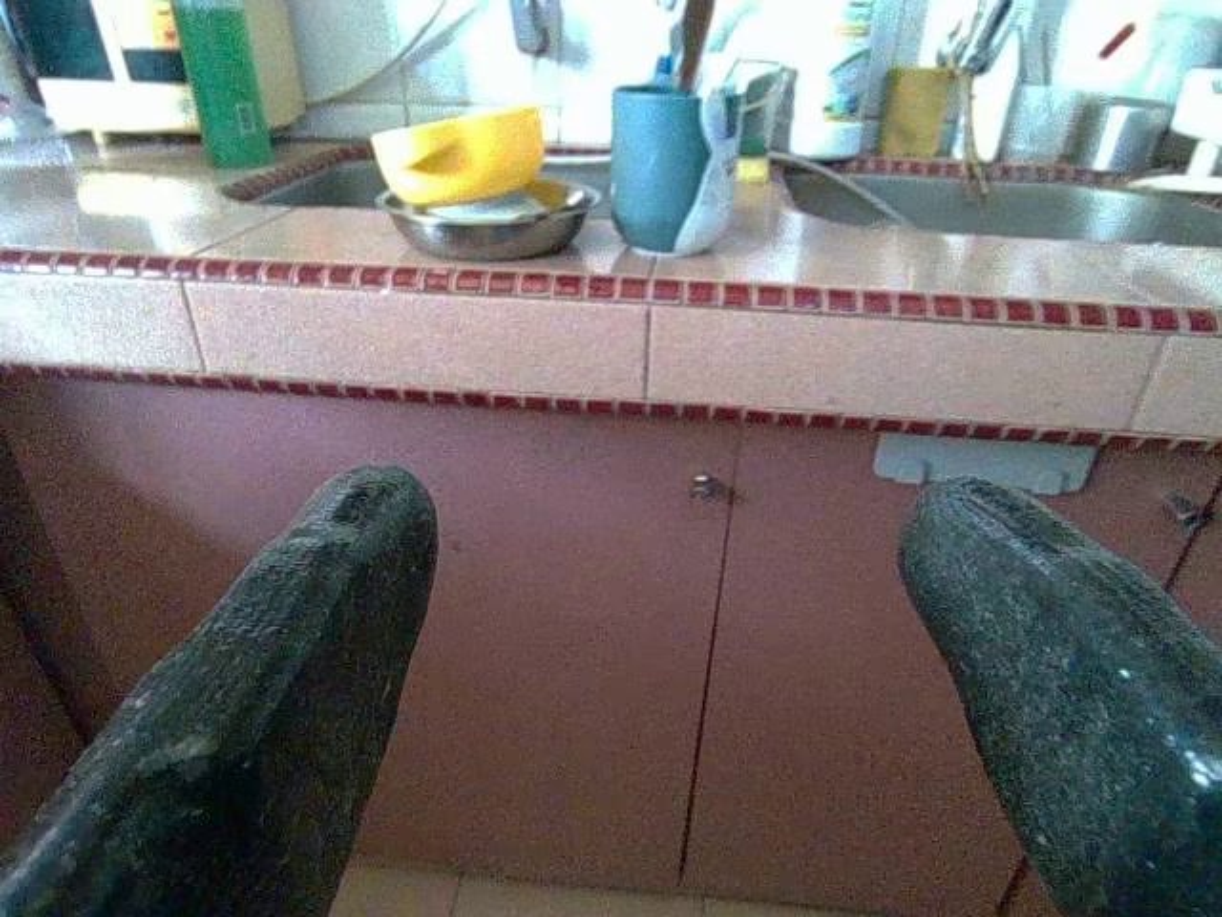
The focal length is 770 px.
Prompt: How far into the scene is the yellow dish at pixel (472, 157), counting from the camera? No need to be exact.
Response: Maybe 45 cm.

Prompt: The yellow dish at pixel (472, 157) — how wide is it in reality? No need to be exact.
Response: Maybe 5 cm.

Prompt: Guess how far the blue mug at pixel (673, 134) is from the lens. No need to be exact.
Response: It's 44 cm away.

